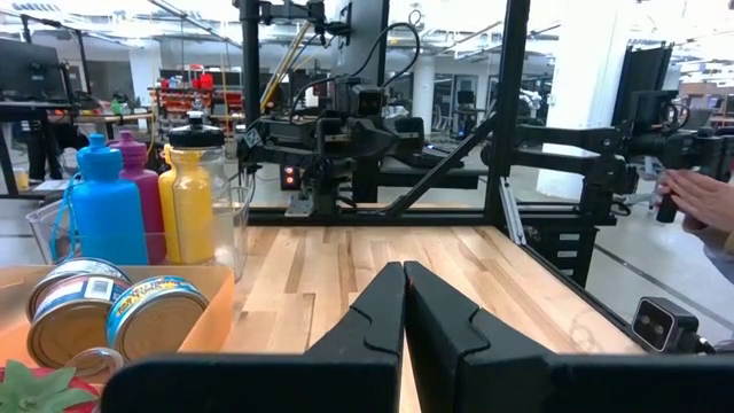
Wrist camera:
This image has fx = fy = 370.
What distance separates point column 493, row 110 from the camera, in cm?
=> 74.8 cm.
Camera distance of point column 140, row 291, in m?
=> Depth: 0.328 m.
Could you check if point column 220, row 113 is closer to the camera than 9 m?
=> Yep
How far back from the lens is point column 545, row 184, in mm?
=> 4521 mm.
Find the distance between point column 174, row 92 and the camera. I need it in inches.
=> It's roughly 183.8 in from the lens.
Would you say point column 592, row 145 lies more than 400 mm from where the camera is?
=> Yep
